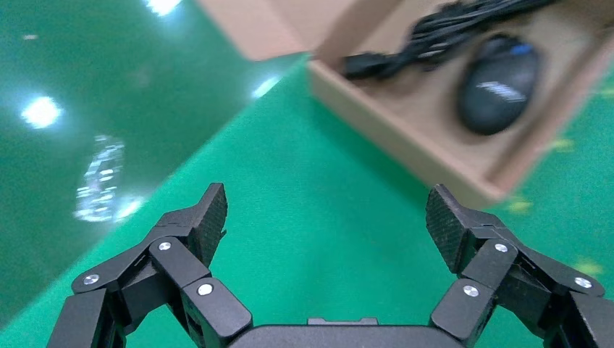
Does the gap between the lens and the mouse @ column 499, row 83 exceed 20 centimetres? Return a boolean.

true

Give the depth of the point at column 567, row 77 relative to the camera.

about 27.6 centimetres

From this vantage point, how far off is the point at column 421, row 288?

about 25.2 centimetres

Which is the closer of the two, the point at column 133, row 106 or the point at column 401, row 330?

the point at column 401, row 330

How far does the point at column 401, row 330 sit from the mouse @ column 499, row 83?

about 24.7 centimetres

